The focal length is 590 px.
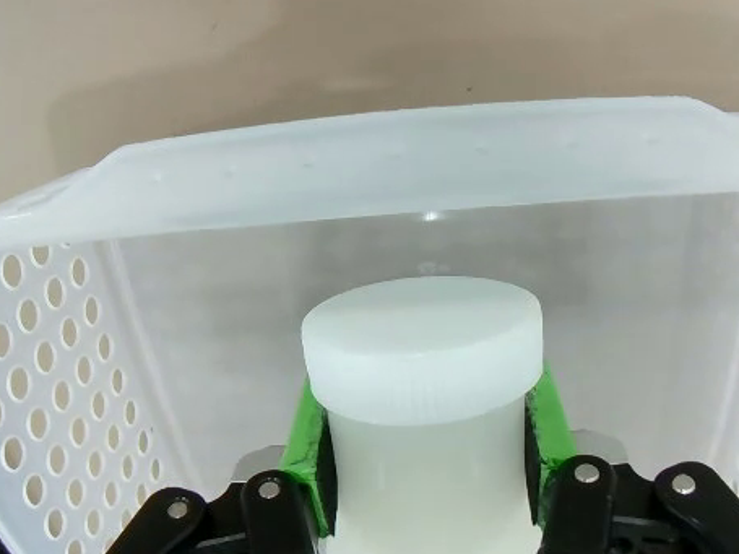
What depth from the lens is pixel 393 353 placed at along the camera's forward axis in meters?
0.12

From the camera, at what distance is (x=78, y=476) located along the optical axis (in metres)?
0.14

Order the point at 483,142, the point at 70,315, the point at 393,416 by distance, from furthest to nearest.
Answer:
the point at 70,315
the point at 393,416
the point at 483,142

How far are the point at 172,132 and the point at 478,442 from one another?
0.10 m

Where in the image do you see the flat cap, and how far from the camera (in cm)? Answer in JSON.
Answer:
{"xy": [421, 348], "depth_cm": 11.5}

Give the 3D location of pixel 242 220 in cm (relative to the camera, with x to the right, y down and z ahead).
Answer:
(-1.6, -0.7, 7.1)

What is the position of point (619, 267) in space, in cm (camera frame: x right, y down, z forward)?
(6.7, -0.2, 14.8)

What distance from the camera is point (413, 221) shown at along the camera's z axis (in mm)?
148

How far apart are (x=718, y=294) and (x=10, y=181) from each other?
0.21 m

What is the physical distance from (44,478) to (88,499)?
0.065 ft

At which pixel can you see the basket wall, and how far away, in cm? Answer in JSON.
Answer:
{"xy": [421, 190], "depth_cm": 6.6}

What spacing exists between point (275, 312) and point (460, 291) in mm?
56

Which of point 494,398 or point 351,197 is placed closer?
point 351,197

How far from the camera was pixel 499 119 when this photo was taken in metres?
0.06

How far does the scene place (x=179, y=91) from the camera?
0.14 metres

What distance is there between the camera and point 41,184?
0.15 metres

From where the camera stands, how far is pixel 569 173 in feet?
0.21

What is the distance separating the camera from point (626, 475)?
0.331 feet

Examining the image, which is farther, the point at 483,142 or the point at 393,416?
the point at 393,416
